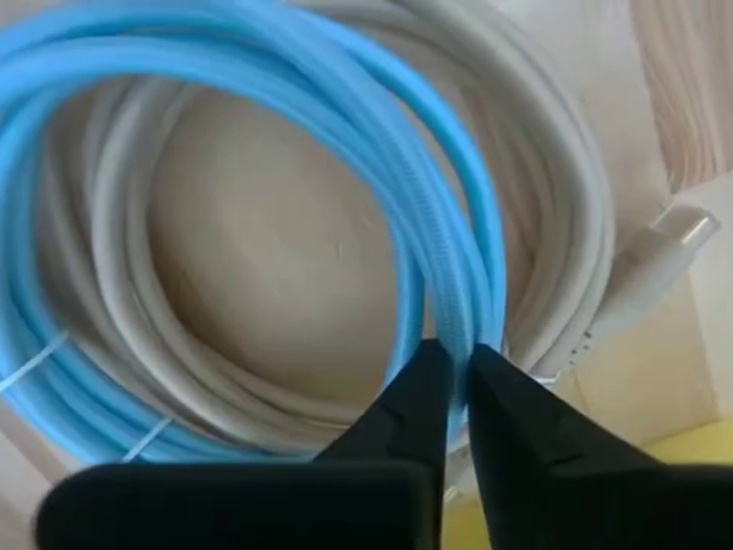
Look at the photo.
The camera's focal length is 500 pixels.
Operator: Distance of the point at column 43, row 263 from the lens?
1) 7.2 cm
2) 14.2 cm
3) 10.2 cm
Robot: 2
Operator: Distance of the point at column 71, row 413 from the lens?
1) 20.3 cm
2) 10.0 cm
3) 14.2 cm
Robot: 3
Operator: Distance of the point at column 536, row 92 from the lens?
1) 23.3 cm
2) 92.5 cm
3) 46.4 cm
4) 11.7 cm
Robot: 4
Operator: Distance of the point at column 171, row 440 from the lens?
1) 14.6 cm
2) 25.4 cm
Robot: 1
